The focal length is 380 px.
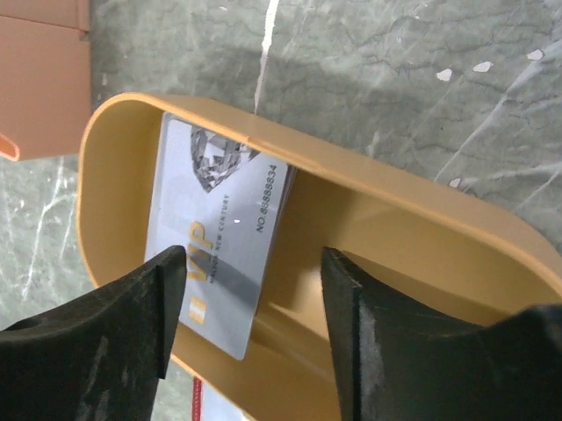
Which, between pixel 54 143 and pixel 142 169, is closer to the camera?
pixel 142 169

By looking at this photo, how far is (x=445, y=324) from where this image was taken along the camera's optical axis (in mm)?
71

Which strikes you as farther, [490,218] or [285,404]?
[285,404]

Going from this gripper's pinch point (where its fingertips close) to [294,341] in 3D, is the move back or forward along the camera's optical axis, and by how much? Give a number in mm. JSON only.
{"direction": "forward", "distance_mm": 21}

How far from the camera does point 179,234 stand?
0.154 meters

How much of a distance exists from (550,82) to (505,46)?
0.017m

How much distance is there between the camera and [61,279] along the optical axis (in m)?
0.280

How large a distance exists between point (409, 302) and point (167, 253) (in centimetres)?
8.5

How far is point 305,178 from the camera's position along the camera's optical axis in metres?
0.152

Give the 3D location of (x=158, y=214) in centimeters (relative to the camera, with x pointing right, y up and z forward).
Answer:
(-5.2, -0.2, 15.9)

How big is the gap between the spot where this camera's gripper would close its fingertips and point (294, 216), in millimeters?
25

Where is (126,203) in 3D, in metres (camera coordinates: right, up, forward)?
(-0.075, 0.004, 0.183)

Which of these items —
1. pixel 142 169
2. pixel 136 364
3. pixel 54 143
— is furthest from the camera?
pixel 54 143

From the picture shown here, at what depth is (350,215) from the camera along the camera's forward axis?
0.481 feet

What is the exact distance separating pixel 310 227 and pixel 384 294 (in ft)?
0.215

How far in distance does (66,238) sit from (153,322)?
0.196 metres

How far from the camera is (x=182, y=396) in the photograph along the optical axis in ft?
0.770

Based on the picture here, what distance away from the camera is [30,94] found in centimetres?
18.5

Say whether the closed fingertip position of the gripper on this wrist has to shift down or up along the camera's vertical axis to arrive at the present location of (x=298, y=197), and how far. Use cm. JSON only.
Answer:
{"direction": "up", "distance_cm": 2.3}

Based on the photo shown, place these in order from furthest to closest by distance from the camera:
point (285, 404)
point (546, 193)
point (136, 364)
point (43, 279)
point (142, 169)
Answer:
point (43, 279) → point (142, 169) → point (285, 404) → point (546, 193) → point (136, 364)

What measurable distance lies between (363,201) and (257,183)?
0.041 metres

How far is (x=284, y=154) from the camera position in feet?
0.357

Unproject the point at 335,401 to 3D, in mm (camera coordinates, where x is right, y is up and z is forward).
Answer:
(22, -76, 152)

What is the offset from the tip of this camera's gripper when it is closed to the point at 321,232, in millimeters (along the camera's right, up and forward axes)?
(27, 9, 5)

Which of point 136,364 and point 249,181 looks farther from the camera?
point 249,181

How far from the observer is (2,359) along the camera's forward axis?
0.150 ft

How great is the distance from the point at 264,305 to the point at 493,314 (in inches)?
3.62
